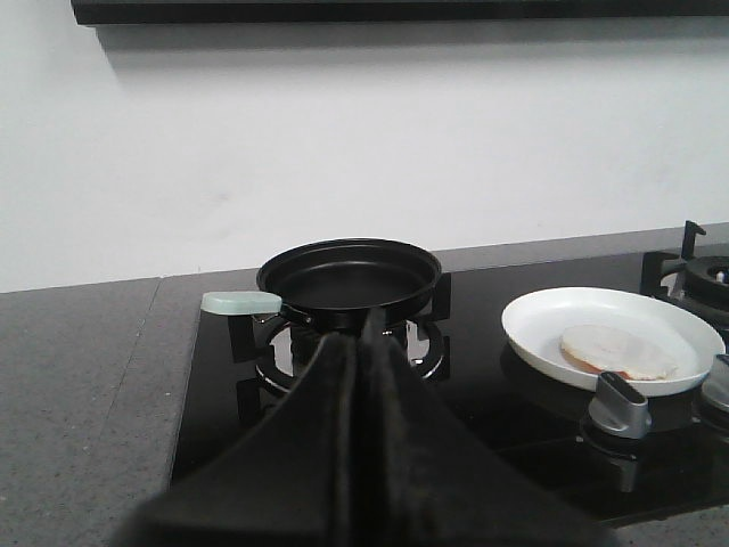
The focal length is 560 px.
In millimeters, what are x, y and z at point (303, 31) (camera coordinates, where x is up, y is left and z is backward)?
(261, 74, -675)

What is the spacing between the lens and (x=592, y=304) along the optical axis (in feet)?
1.926

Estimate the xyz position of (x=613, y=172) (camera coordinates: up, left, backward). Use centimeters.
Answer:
(11.3, -37.2, -84.3)

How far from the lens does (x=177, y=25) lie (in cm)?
64.0

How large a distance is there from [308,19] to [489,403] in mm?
453

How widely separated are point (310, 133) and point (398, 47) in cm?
15.5

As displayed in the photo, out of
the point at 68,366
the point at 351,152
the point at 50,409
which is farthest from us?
the point at 351,152

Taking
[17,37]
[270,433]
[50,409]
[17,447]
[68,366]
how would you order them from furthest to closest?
[17,37], [68,366], [50,409], [17,447], [270,433]

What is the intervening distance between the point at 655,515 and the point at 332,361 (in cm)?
32.3

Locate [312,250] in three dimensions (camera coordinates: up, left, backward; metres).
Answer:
(-0.002, 0.054, -0.567)

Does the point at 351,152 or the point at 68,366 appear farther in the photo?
the point at 351,152

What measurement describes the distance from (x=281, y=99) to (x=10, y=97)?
302 millimetres

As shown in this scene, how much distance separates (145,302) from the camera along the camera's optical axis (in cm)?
66.9

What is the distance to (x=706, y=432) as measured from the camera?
1.334ft

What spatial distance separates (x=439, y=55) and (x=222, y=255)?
389 mm

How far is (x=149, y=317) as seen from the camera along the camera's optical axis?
62.8cm

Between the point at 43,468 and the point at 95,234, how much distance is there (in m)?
0.375

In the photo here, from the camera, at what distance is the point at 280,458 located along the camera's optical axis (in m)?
0.069

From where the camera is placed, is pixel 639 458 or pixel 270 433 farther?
pixel 639 458

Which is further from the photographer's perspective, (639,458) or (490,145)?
(490,145)

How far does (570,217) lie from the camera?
85.5 cm

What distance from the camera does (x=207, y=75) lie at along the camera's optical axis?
26.35 inches

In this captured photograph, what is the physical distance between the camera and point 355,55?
0.699 meters
